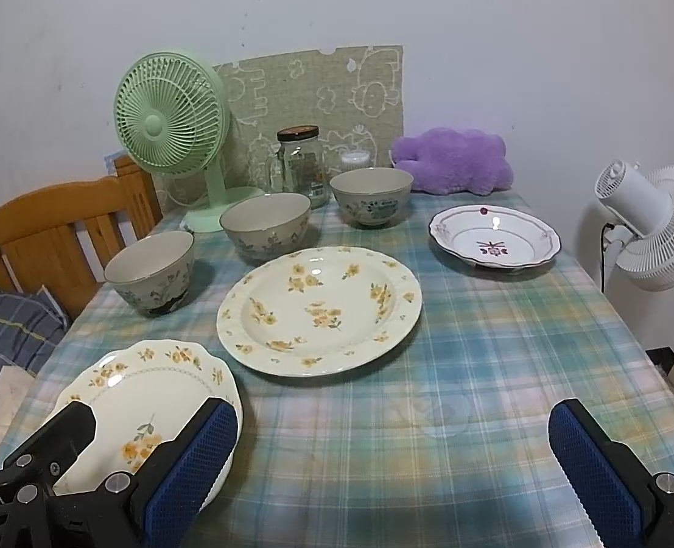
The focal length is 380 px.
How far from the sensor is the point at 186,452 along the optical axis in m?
0.081

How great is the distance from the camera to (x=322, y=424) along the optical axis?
282mm

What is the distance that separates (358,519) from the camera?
210mm

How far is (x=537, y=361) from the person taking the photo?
30.3 centimetres

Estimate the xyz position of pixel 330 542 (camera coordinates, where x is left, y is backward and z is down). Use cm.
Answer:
(1.0, -19.7, 17.2)

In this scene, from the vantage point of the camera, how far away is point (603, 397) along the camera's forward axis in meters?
0.252

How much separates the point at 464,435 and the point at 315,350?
6.06 inches

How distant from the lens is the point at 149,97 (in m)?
0.469

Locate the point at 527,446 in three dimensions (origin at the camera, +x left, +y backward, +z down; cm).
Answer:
(-14.0, -23.4, 13.0)

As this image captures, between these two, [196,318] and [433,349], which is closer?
[433,349]

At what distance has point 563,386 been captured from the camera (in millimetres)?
273

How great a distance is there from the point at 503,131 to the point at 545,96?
0.122 m

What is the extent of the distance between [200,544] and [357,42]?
2.448 ft

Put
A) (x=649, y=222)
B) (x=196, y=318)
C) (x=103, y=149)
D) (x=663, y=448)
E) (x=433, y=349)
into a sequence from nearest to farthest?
(x=663, y=448)
(x=433, y=349)
(x=196, y=318)
(x=649, y=222)
(x=103, y=149)

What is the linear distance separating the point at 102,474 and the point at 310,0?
0.755m

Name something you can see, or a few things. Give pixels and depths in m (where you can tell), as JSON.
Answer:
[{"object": "maroon motif", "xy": [496, 246], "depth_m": 0.471}, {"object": "white fan", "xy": [660, 227], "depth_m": 0.517}, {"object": "purple plush", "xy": [453, 160], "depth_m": 0.623}, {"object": "glass jar", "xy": [301, 163]}, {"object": "green desk fan", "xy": [173, 133], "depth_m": 0.498}]

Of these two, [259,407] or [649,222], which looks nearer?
[259,407]

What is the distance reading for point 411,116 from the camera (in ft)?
2.216
